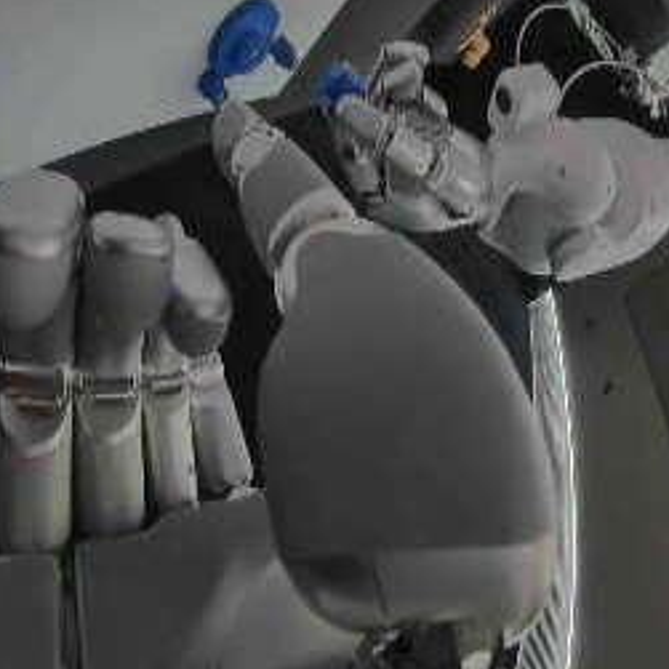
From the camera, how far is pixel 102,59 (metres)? approximately 0.138 metres
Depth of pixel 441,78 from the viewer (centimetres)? approximately 231.0 centimetres
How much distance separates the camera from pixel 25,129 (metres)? approximately 0.126 metres
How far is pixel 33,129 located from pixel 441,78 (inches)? approximately 108.2 inches
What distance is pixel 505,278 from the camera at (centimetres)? approximately 250.1 centimetres
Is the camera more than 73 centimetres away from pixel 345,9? no
